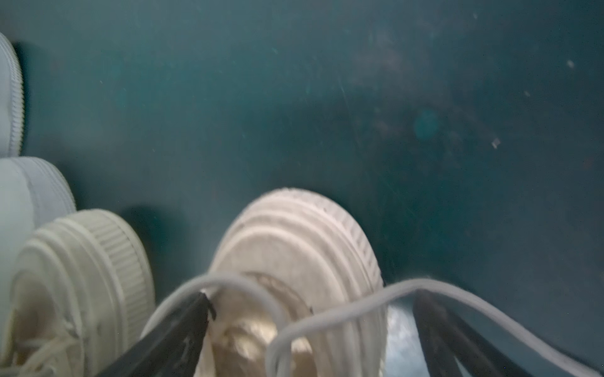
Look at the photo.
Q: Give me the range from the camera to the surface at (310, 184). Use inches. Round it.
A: 5
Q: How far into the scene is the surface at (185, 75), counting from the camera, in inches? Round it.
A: 6
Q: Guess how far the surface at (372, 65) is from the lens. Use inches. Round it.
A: 5
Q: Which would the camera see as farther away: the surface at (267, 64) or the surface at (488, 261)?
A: surface at (267, 64)
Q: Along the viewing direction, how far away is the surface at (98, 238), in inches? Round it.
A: 6
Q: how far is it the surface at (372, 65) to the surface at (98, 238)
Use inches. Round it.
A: 8
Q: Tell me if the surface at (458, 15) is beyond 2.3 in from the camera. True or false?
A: true
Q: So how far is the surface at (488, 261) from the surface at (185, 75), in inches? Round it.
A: 9
